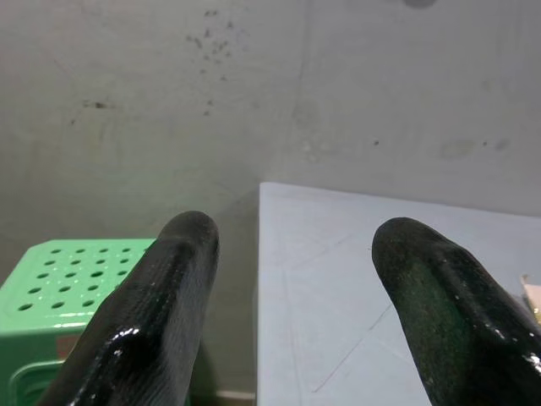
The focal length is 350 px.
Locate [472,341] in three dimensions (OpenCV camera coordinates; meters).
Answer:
(0.035, 0.025, 0.061)

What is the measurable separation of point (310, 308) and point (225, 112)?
1.725 feet

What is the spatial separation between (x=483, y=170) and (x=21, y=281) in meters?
1.012

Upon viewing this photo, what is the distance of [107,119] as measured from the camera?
760mm

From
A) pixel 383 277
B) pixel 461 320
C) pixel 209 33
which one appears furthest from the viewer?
pixel 209 33

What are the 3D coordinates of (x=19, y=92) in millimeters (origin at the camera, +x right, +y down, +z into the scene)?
(-570, -246, 760)

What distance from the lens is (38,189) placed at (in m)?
0.808

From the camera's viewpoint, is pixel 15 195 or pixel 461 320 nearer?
pixel 461 320

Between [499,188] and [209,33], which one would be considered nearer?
[209,33]

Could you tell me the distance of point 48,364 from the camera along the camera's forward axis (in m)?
0.483

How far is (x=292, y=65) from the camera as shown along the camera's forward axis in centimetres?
72.1

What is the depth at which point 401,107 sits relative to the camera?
0.824m

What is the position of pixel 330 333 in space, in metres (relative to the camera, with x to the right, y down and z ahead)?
(0.051, 0.120, 0.313)

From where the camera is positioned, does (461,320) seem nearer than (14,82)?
Yes

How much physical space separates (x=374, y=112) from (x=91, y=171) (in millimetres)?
678

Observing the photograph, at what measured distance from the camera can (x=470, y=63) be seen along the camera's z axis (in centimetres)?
82.6

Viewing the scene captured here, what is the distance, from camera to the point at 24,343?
46.7 centimetres

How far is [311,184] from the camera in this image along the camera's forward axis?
830mm

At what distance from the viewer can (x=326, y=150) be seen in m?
0.811

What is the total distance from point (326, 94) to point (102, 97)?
493 mm

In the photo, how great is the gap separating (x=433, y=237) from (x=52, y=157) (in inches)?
35.59

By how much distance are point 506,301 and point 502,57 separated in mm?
994

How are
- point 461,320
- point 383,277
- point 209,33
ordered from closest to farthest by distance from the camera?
point 461,320
point 383,277
point 209,33
